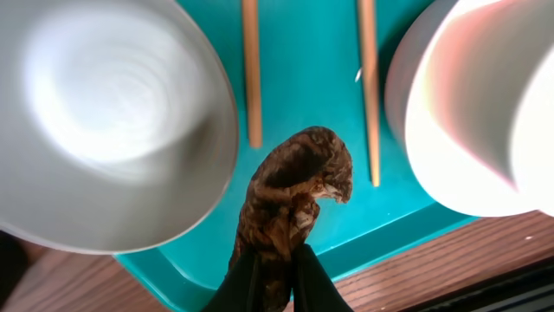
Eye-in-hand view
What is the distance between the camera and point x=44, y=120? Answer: Approx. 14.0 centimeters.
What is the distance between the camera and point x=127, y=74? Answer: Approx. 13.9 centimeters.
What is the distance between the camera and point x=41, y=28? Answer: Approx. 12.2 centimeters.
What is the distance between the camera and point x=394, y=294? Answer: Approx. 23.1 centimeters.
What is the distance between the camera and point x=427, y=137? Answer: Approx. 12.0 centimeters.
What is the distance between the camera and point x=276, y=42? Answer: Approx. 14.2 centimeters.
